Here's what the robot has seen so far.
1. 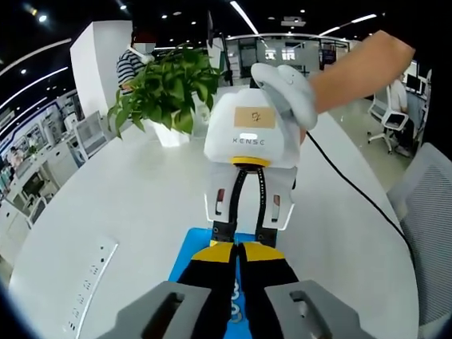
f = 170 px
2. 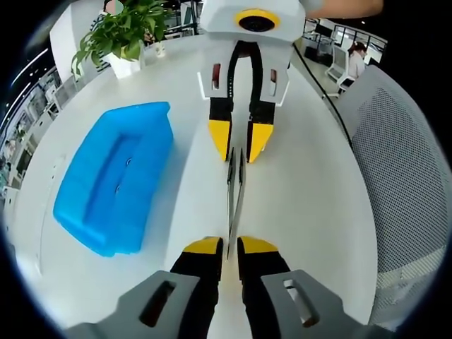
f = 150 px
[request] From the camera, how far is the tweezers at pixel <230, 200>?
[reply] 14.2 centimetres
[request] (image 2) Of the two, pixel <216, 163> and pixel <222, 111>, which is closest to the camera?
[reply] pixel <222, 111>
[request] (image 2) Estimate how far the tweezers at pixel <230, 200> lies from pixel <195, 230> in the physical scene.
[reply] 4.3 centimetres
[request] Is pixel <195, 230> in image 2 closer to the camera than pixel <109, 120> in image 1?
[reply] yes
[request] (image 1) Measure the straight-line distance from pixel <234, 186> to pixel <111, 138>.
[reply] 255.8 centimetres
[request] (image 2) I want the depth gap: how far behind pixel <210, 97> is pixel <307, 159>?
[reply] 4.7 centimetres
